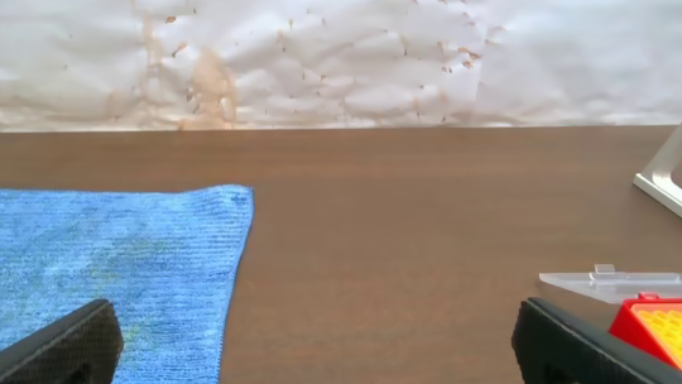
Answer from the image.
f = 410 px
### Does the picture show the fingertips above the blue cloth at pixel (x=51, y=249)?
no

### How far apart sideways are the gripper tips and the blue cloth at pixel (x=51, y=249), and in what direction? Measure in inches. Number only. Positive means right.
-9.8

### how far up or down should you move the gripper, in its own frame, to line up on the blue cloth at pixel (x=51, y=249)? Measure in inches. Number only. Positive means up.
-6.1

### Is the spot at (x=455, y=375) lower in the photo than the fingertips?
yes

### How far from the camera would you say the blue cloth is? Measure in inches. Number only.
14.6

